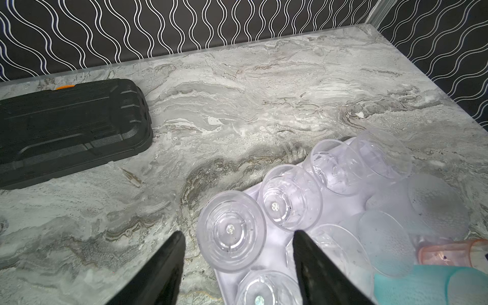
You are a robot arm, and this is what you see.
[request] lateral offset of the black case located at [70, 129] from the gripper fingers? I need it in cm.
[reply] left: 27.1
[request] how far forward must the claw go to be level with the black case located at [70, 129]
I need it in cm.
[reply] 19.0
